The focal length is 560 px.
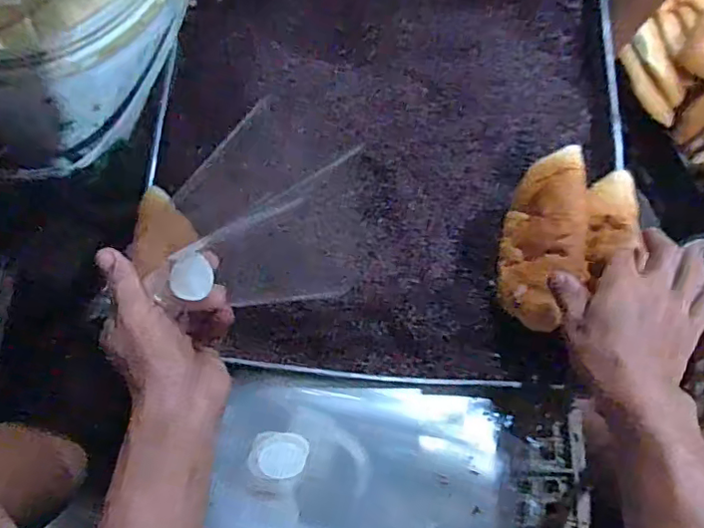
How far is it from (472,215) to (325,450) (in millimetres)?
258

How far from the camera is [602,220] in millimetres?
509

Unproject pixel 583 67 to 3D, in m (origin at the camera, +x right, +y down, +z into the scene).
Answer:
(0.241, -0.201, 0.639)

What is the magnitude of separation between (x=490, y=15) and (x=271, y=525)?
1.825 ft

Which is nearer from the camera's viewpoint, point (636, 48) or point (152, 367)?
point (152, 367)

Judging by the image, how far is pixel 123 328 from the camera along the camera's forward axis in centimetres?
33.1

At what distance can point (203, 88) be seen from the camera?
0.560 m

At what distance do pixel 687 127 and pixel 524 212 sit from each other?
0.466 metres

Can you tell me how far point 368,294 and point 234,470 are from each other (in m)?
0.197

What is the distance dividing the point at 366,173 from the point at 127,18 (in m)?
0.250

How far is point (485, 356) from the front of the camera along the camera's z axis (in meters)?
0.516

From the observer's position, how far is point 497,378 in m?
0.503

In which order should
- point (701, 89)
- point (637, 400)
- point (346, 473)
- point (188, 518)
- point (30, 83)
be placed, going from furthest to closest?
point (701, 89), point (30, 83), point (346, 473), point (637, 400), point (188, 518)

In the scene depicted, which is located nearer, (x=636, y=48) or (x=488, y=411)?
(x=488, y=411)

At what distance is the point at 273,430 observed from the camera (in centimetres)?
46.0

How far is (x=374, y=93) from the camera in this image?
0.579 meters

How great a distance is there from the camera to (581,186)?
493mm

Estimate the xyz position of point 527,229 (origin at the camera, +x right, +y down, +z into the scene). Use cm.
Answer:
(15.2, -2.6, 51.2)

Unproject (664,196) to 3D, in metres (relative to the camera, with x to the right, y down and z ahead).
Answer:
(0.458, -0.092, 0.883)

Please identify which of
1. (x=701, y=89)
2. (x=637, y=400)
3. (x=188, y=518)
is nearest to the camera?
(x=188, y=518)

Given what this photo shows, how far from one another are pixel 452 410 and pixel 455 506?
0.079m

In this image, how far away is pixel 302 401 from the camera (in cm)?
47.1

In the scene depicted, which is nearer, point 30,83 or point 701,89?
point 30,83
